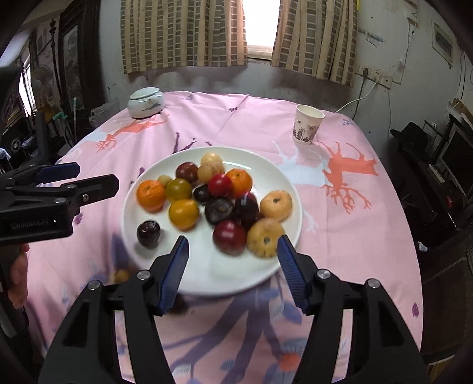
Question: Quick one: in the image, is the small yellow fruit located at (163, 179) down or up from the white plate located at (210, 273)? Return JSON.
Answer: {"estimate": "up"}

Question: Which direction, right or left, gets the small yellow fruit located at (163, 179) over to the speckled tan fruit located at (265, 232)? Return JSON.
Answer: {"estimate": "right"}

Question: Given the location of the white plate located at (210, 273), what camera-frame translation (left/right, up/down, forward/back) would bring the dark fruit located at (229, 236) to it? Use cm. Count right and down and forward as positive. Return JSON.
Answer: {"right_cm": -2.2, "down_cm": 4.7, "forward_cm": 0.0}

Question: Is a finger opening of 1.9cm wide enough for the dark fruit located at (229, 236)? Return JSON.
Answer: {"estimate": false}

